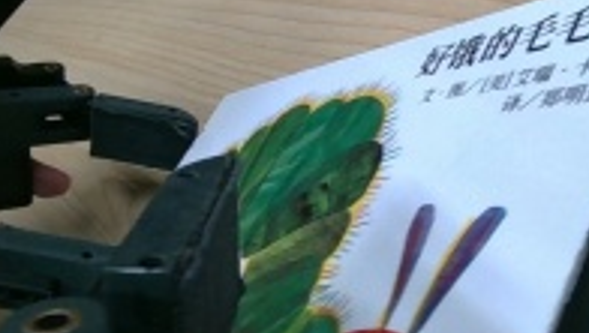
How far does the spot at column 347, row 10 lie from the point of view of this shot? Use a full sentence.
The spot at column 347, row 10 sits 0.262m from the camera.
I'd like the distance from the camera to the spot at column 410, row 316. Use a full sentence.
Measured from the camera, the spot at column 410, row 316 is 0.088m away.
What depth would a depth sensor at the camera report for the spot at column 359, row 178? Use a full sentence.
From the viewpoint of this photo, the spot at column 359, row 178 is 0.135m away.
